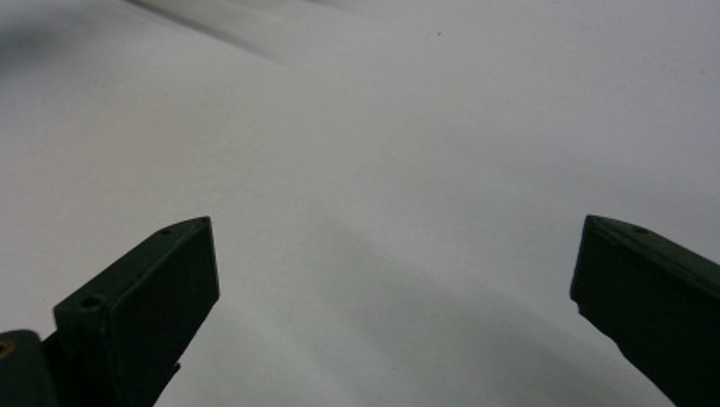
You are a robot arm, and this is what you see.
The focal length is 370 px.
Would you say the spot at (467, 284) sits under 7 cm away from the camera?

no

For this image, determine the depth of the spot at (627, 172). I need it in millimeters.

That's 149 mm.

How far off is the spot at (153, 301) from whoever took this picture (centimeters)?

Its depth is about 6.7 cm.

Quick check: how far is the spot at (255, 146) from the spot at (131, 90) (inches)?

It comes to 4.7 in.

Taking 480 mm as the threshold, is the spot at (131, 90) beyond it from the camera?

no

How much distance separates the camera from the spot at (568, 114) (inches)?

6.8 in from the camera.

